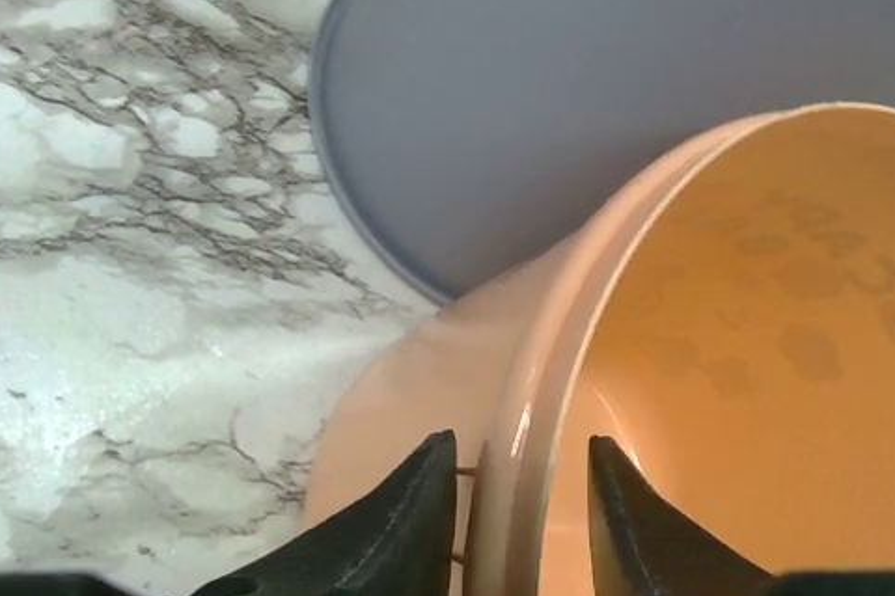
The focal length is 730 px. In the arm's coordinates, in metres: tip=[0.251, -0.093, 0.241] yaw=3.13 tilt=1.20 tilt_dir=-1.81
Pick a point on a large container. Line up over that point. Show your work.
Large container: at (519, 53)
Spot straight below the gripper: (298, 511)
Gap right in the image: about 0.030 m
Gap up in the image: about 0.150 m
Image right, in the arm's axes = (cos(yaw), sin(yaw)) = (cos(3.13), sin(3.13)) = (-1.000, 0.012)
Image up, in the arm's axes = (-sin(yaw), cos(yaw)) = (-0.012, -1.000)
Move = gap right * image right + gap up * image up = 0.030 * (-1.000, 0.012) + 0.150 * (-0.012, -1.000) = (-0.032, -0.150) m
Goal = tip + move = (0.251, -0.093) + (-0.032, -0.150) = (0.219, -0.243) m
Distance to move = sqrt((-0.032)^2 + (-0.150)^2) = 0.153 m
Lined up to begin with (within 0.02 m)? 0.153 >= 0.02, so no
